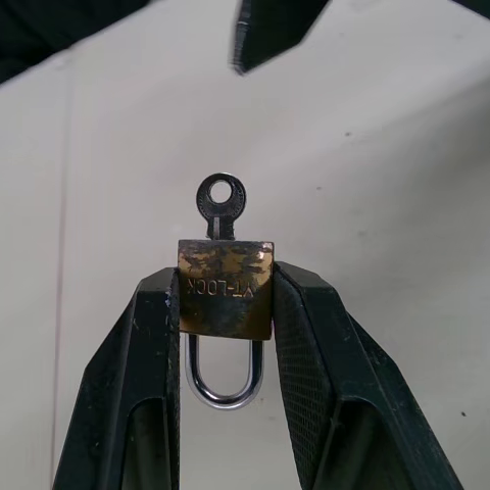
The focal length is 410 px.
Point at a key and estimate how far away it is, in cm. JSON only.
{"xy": [222, 203], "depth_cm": 10.7}
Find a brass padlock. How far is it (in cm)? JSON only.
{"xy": [226, 288], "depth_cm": 9.5}
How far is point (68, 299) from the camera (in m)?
0.30
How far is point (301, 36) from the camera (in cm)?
12.6
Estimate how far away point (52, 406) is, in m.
0.25
